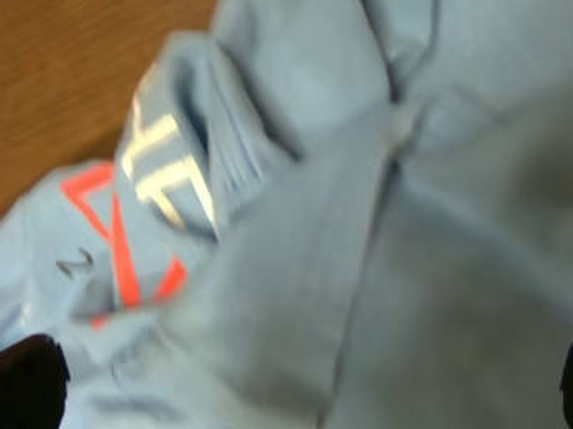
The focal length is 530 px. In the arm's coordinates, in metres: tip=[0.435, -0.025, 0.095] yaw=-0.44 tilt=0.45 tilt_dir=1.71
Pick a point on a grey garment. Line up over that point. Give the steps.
Grey garment: pixel (429, 166)
Spot straight below the gripper: (378, 264)
Gap right in the image ≈ 0.015 m
Gap up in the image ≈ 0.031 m
Image right, in the arm's axes = (cos(yaw), sin(yaw)) = (cos(-0.44), sin(-0.44)) = (0.905, -0.426)
Image up, in the arm's axes = (-sin(yaw), cos(yaw)) = (0.426, 0.905)
Move = gap right × image right + gap up × image up = 0.015 × (0.905, -0.426) + 0.031 × (0.426, 0.905) = (0.027, 0.022) m
Goal = tip + move = (0.435, -0.025) + (0.027, 0.022) = (0.462, -0.003) m
Length of the move = √(0.027² + 0.022²) = 0.035 m
Lined up before moving (within 0.02 m)? 0.035 ≥ 0.02, so no
